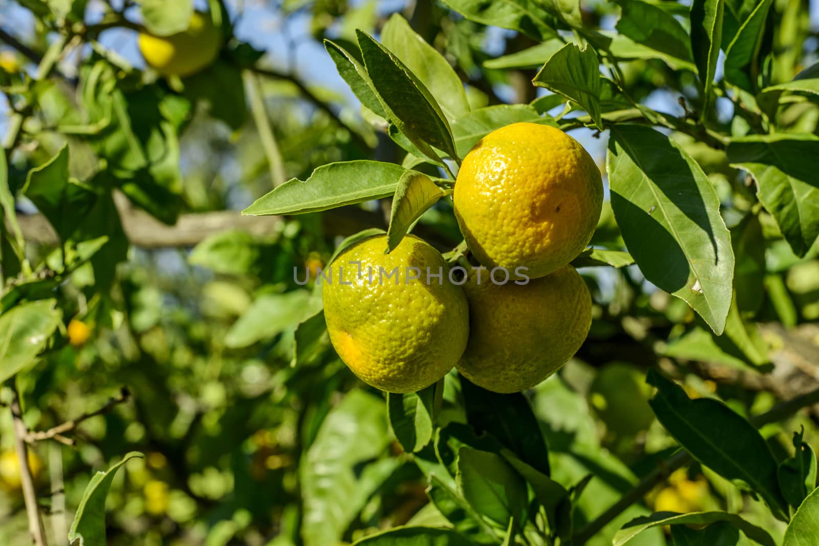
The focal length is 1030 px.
Do you know how wide the yellow citrus fruit at (x=527, y=198) is in inches?
=> 2.4 inches
Please check if the green leaf at (x=671, y=220)'s width goes beyond 0.76 inches. (Y/N)
=> Y
What's the span of the green leaf at (x=671, y=220) along its longest direction in inches?
=> 3.9 inches
What is the depth value of the green leaf at (x=671, y=220) in inches?
=> 17.5 inches
What's the distance between the citrus tree branch at (x=78, y=420) and the yellow citrus fruit at (x=527, y=198) in inches?
=> 13.2 inches
